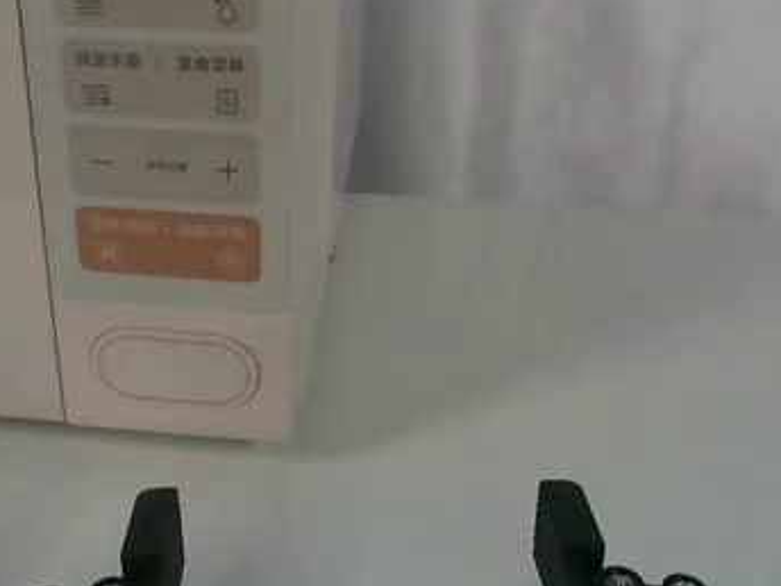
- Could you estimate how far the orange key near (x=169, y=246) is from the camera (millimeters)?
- roughly 281 mm
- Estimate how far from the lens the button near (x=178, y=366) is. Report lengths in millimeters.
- roughly 300 mm
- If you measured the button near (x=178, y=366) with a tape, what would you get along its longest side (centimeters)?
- roughly 5.8 cm
